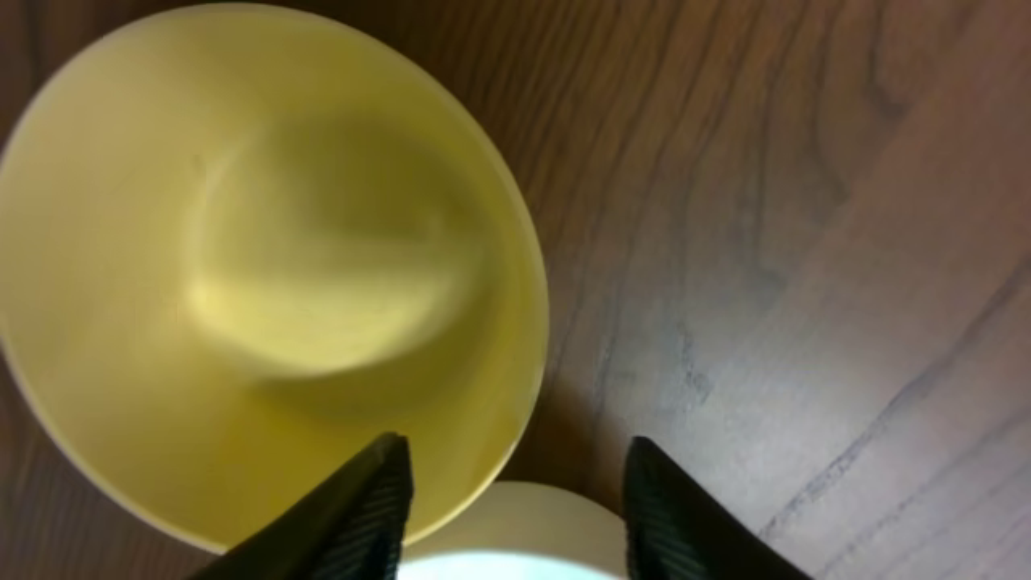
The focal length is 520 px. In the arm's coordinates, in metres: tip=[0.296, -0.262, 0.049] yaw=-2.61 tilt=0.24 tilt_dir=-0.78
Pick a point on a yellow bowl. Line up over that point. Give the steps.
Yellow bowl: pixel (274, 295)
Spot straight below the gripper: (519, 407)
Offset right in the image ≈ -0.074 m
Offset up in the image ≈ 0.020 m
Image right, in the arm's axes = (cos(yaw), sin(yaw)) = (cos(-2.61), sin(-2.61)) = (-0.862, -0.507)
Image up, in the arm's axes = (-sin(yaw), cos(yaw)) = (0.507, -0.862)
Move = offset right × image right + offset up × image up = -0.074 × (-0.862, -0.507) + 0.020 × (0.507, -0.862) = (0.074, 0.020) m
Goal = tip + move = (0.296, -0.262) + (0.074, 0.020) = (0.370, -0.242) m
Length of the move = √(0.074² + 0.020²) = 0.077 m
Lined up already (within 0.02 m)? 0.077 ≥ 0.02, so no
